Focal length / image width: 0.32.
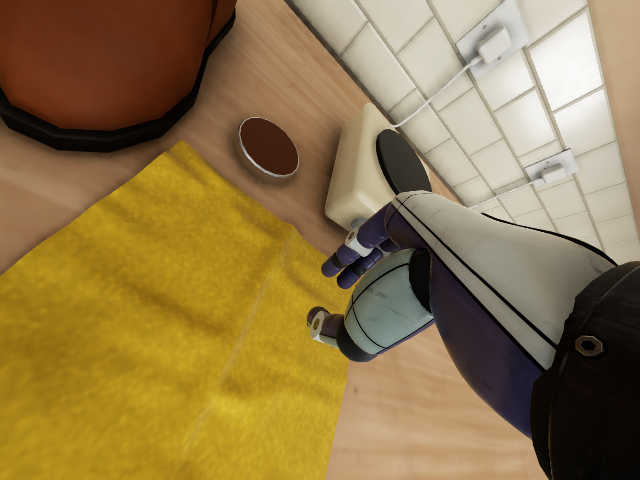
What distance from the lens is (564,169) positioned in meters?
0.529

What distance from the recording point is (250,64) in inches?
10.97

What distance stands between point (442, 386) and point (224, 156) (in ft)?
1.312

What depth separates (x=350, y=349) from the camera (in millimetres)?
99

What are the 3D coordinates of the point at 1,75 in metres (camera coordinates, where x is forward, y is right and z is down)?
(0.115, -0.161, -0.083)

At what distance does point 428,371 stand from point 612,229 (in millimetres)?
843

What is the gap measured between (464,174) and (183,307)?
704 mm

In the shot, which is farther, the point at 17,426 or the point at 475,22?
the point at 475,22

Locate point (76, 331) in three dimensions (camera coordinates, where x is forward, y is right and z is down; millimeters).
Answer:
(120, -129, 48)

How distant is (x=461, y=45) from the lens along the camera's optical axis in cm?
39.9

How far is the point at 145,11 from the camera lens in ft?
0.484

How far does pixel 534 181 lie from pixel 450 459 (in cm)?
63.5

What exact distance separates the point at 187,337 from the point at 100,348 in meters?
0.041

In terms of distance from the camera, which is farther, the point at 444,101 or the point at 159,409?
the point at 444,101

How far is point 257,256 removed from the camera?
0.660 feet

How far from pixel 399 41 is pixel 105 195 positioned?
0.510 m

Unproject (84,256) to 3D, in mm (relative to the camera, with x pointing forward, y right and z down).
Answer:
(130, -134, 9)

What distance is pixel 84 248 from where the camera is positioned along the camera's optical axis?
131mm

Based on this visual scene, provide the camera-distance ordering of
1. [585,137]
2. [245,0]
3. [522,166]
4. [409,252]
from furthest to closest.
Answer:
[522,166]
[585,137]
[245,0]
[409,252]

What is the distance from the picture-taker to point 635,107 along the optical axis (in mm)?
435

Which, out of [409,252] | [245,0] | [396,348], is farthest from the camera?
[245,0]

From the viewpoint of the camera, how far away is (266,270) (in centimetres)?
19.6
